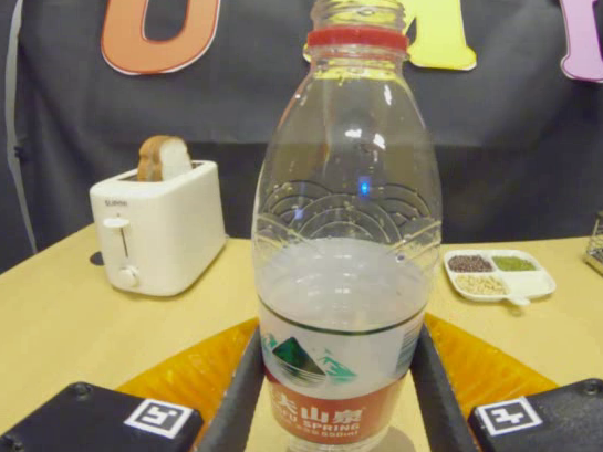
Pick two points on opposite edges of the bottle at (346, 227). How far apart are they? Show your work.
Real size ≈ 5.3 cm
Endpoints: (252, 227), (439, 227)
Size in pixels = 439 − 252 = 187 px
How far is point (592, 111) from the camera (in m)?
0.68
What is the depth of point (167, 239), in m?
0.40
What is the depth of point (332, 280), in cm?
9.1
